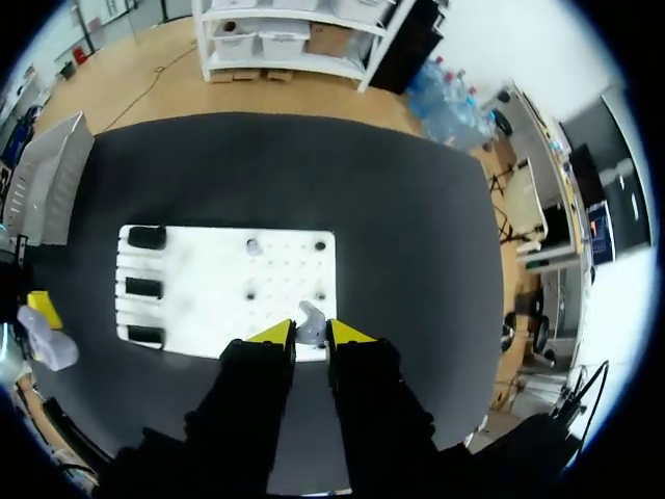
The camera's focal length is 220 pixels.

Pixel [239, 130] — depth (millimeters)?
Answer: Estimated at 283 mm.
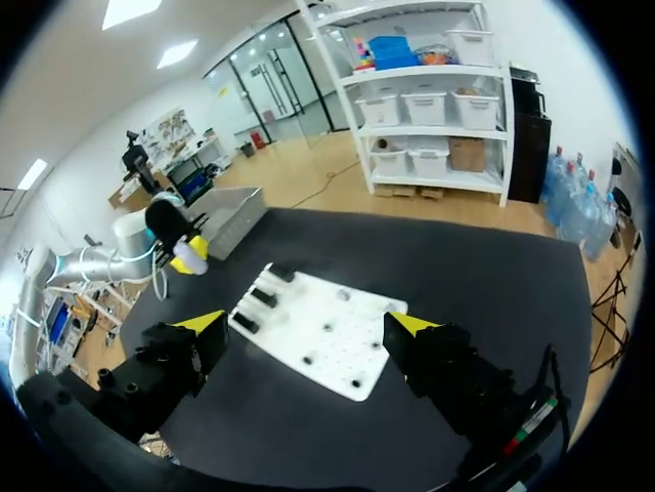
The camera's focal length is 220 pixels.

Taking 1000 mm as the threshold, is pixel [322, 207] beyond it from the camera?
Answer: yes
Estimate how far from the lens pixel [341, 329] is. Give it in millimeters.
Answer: I'd estimate 304 mm.
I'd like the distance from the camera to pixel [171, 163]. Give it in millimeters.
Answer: Around 3313 mm.
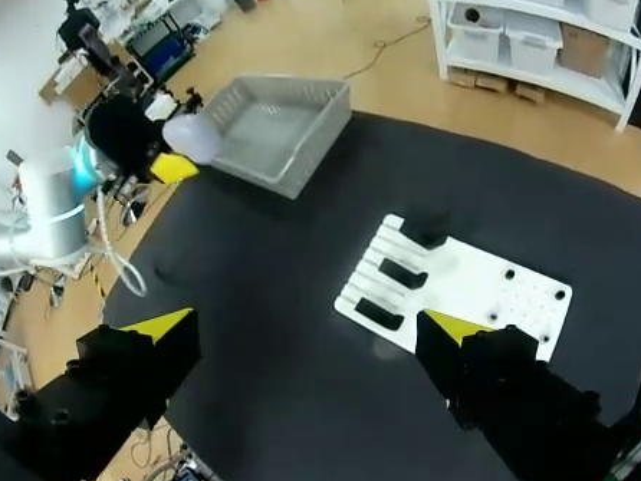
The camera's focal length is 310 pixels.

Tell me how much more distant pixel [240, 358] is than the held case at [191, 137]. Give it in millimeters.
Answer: Roughly 217 mm farther from the camera.
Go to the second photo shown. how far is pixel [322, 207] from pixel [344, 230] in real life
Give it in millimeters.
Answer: About 1495 mm, straight-line.
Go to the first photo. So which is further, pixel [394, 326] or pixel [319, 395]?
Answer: It would be pixel [394, 326].
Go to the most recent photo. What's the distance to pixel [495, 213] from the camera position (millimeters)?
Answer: 386 mm or so.
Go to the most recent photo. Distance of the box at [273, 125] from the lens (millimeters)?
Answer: That's 636 mm.
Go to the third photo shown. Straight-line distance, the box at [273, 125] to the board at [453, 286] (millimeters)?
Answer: I get 500 mm.
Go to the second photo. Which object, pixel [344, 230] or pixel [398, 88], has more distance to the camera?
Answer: Pixel [398, 88], by depth.
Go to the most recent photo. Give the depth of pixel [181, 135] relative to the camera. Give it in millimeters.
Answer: About 213 mm from the camera.
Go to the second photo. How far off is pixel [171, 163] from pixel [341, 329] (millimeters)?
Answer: It comes to 4385 mm.
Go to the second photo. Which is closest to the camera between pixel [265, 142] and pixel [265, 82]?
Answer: It looks like pixel [265, 82] is nearer.
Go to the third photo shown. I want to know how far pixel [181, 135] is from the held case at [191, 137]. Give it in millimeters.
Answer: Approximately 10 mm.
